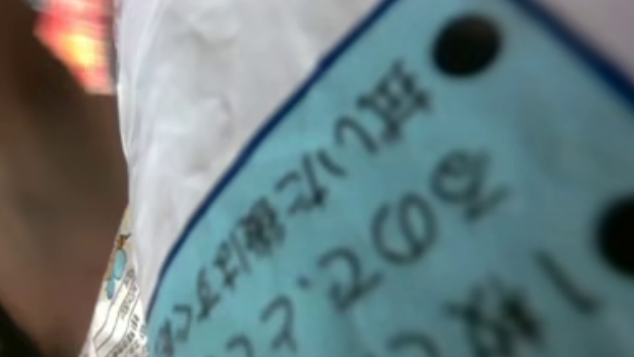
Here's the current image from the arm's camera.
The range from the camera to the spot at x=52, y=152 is 28.2 cm.
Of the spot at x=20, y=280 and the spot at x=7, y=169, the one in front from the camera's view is the spot at x=7, y=169.
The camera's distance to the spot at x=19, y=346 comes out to 44.8 cm.
